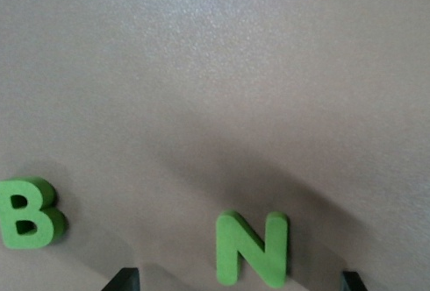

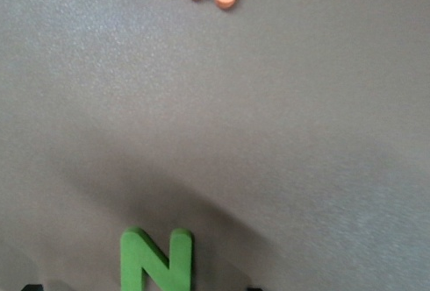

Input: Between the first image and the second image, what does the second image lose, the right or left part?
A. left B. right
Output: A. left
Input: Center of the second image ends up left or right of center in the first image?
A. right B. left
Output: A. right
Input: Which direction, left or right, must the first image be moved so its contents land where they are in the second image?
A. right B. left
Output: B. left
